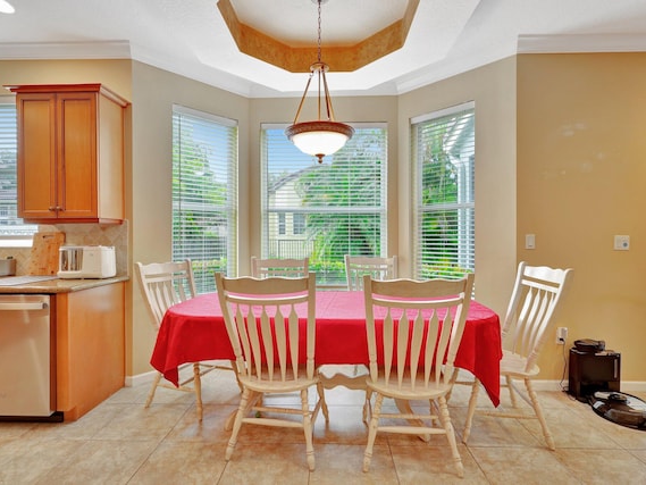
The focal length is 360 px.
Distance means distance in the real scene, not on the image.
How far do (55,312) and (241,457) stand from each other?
4.80 feet

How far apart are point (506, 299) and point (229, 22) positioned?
2910 mm

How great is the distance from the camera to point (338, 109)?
362cm

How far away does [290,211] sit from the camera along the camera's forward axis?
12.1 ft

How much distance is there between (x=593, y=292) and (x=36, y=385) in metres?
3.96

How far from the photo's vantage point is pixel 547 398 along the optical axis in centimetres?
268

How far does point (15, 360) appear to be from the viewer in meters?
2.21

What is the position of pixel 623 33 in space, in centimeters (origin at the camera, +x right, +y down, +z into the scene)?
(228, -158, 274)

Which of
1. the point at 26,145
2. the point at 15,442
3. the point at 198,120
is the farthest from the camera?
the point at 198,120

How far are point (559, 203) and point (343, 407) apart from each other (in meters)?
2.26

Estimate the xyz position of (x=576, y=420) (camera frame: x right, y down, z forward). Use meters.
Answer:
(1.65, 1.16, 2.35)

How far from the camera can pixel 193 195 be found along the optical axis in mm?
3311

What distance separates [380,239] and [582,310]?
177cm

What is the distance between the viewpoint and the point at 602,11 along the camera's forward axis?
246 centimetres

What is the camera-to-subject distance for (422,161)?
138 inches

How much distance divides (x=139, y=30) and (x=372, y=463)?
328 centimetres

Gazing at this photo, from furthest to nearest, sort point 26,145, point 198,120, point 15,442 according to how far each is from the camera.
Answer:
point 198,120 > point 26,145 > point 15,442

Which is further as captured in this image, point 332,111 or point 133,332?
point 332,111

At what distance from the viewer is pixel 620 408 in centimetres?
237

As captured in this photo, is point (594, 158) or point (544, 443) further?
point (594, 158)

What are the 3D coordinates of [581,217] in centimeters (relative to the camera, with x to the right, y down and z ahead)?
(202, -19, 281)

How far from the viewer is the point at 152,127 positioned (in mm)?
3004

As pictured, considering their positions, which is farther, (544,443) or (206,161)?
(206,161)
